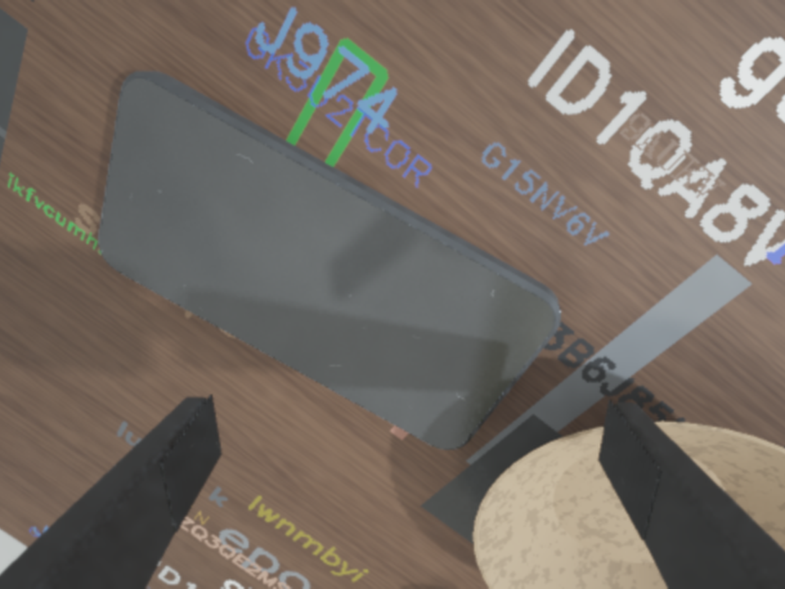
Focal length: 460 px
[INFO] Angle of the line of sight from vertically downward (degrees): 28
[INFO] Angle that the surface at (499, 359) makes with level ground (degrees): 0
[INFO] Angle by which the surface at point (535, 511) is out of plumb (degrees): 51
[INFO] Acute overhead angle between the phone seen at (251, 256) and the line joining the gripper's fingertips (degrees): 26
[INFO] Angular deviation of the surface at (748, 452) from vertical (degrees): 49
